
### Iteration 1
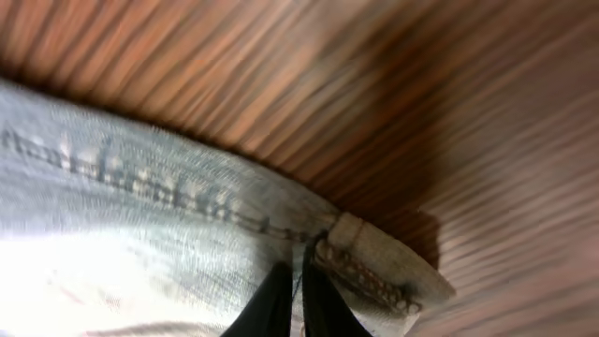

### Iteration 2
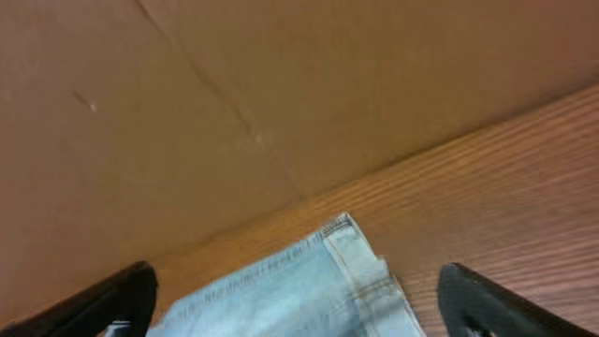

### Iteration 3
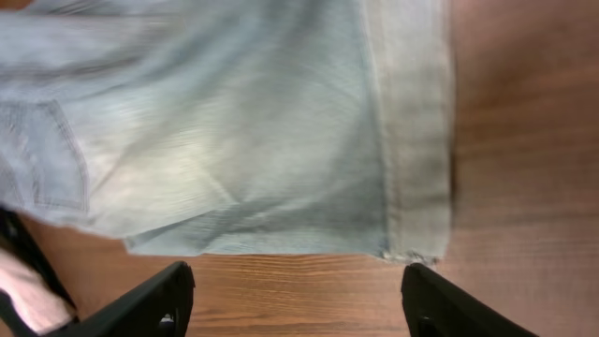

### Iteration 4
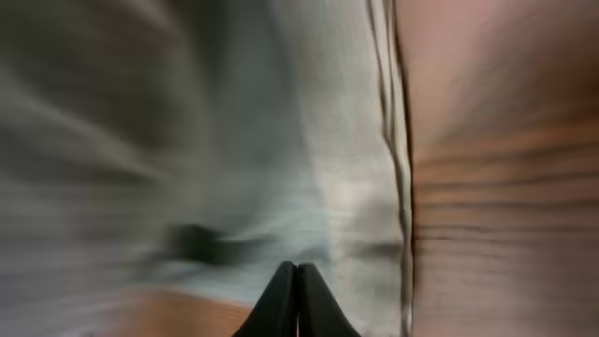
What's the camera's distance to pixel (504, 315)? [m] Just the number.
0.131
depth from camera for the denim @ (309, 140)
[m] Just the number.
0.161
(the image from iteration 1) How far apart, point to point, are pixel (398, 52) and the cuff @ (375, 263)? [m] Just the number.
0.056
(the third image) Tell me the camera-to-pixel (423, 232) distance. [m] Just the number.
0.192
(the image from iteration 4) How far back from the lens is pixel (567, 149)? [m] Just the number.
0.104
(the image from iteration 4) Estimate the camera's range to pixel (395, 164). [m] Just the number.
0.137
